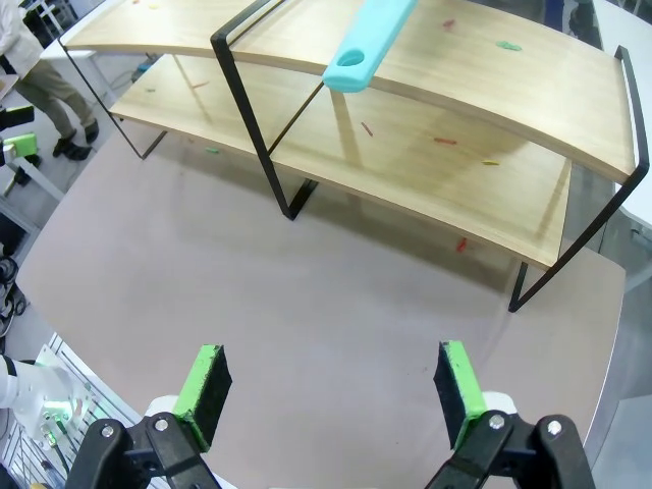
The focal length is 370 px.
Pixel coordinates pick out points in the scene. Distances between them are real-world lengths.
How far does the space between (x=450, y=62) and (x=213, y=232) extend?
0.50m

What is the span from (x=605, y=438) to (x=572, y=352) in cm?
117.4

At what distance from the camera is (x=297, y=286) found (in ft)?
1.91

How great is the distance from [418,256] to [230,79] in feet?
1.25

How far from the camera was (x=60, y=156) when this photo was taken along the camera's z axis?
221.5cm

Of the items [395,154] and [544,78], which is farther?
[395,154]

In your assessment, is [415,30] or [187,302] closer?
[415,30]

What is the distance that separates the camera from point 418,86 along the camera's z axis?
0.27 metres

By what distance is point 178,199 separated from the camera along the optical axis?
69.2 centimetres

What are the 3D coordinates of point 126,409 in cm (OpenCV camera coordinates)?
(-43.4, 34.2, 67.2)

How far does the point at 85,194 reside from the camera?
750mm

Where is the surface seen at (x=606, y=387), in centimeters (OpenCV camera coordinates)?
(119.5, 57.7, 116.6)

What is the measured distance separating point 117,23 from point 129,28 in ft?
0.18

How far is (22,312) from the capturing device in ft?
5.65

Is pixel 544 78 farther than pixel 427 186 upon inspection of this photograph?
No

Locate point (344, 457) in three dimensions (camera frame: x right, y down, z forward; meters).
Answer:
(0.027, 0.290, 0.463)

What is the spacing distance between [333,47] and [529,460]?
13.46 inches

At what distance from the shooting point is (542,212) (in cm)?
40.3

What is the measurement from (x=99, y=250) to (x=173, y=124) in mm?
323

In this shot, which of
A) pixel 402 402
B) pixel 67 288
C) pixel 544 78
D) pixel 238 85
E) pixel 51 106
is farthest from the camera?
pixel 51 106

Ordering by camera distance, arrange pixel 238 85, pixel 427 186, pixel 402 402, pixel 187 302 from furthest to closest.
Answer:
pixel 187 302 > pixel 402 402 > pixel 427 186 > pixel 238 85

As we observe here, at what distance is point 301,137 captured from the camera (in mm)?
503

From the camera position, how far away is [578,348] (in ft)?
1.54
